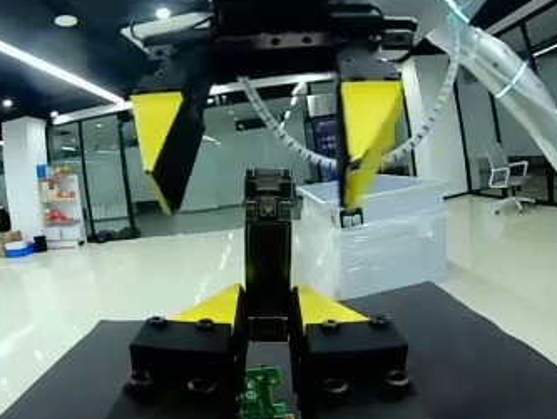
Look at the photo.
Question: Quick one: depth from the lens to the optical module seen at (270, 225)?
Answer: Depth: 0.10m.

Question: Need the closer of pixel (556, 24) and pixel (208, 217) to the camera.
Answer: Pixel (556, 24) sits closer.

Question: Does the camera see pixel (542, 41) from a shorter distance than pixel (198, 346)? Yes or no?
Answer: No

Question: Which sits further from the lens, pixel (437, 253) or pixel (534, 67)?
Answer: I think pixel (534, 67).

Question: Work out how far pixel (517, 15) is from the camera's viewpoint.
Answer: Its depth is about 3.32m.

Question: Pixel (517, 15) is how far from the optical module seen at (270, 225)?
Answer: approx 5.14m

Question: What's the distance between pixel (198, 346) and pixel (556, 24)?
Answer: Around 4.80m, point to point.

